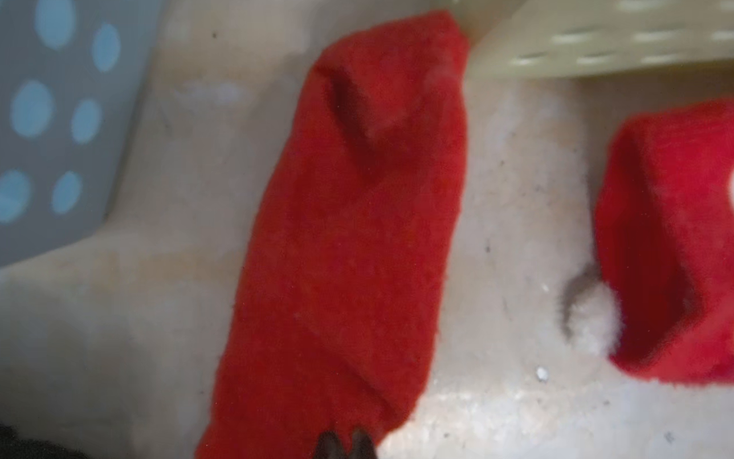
> Distance from the plain red sock seen at (353, 231) to point (426, 206), in centimetres? Number only.
1.8
> is the camera less than 14cm away from the plain red sock seen at (353, 231)
Answer yes or no.
yes
> Compared with point (593, 450), is point (388, 258) closer to the camera? Answer yes or no.
yes
> i need the depth for point (472, 105)
Measure in centimetres. Number only.
10.5
> Estimate how far from the lens point (149, 405) is. Measure in centimetres. Number only.
10.1
> distance from camera to point (224, 158), in centimetres? Number only.
9.9
> Is point (535, 277) at less than 5cm from the camera? Answer yes or no.
no
> distance camera point (426, 206)
Measure in centimetres. Number only.
9.2
